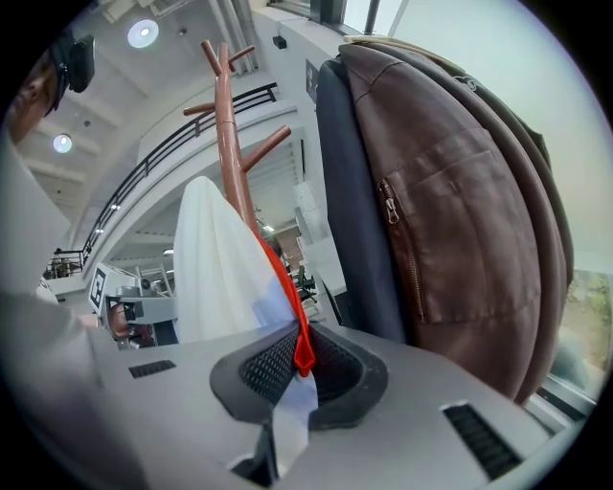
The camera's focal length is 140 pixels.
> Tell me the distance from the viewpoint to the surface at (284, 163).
249.5 cm
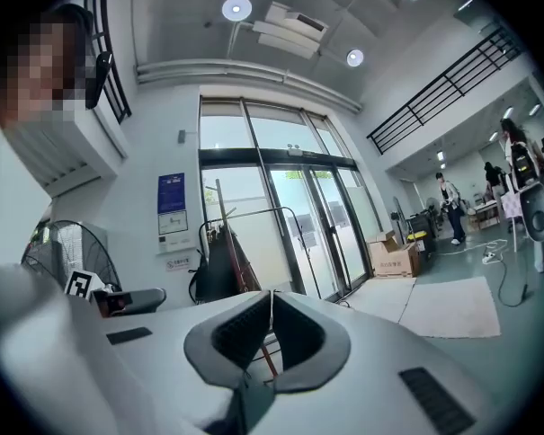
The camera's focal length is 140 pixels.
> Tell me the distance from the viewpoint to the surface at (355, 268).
212.9 cm
